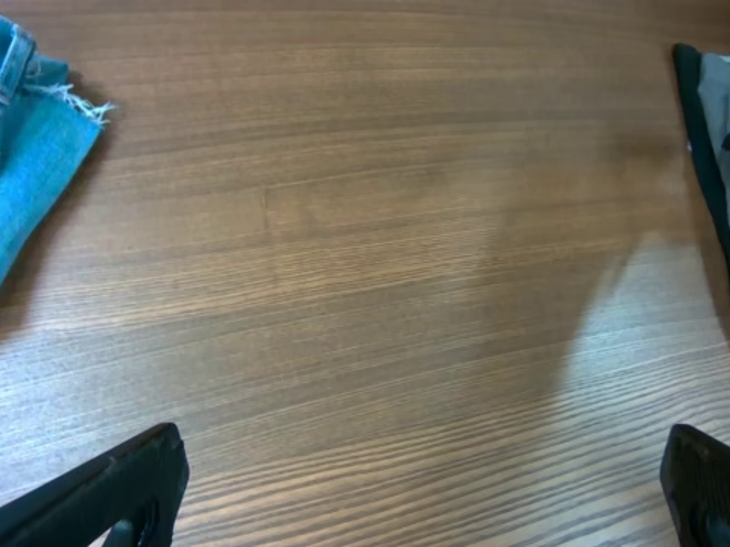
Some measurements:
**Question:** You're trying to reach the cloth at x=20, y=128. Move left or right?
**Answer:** Left

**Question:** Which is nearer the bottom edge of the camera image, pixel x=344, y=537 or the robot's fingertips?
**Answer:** Pixel x=344, y=537

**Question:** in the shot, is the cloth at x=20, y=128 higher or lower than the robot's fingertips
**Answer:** Higher

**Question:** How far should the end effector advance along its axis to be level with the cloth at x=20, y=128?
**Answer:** 0.292 metres

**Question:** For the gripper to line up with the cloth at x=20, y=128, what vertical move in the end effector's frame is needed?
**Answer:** 0.012 metres up

